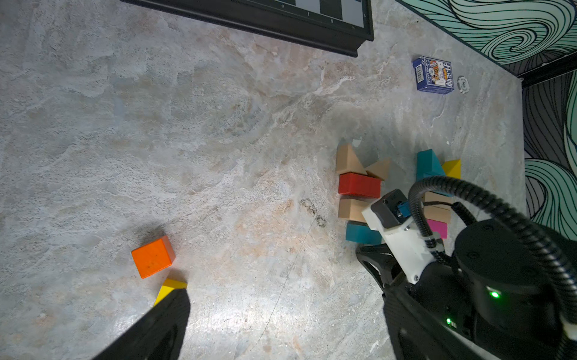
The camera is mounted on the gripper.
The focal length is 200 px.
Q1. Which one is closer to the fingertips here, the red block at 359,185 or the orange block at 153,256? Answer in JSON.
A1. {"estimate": "orange block"}

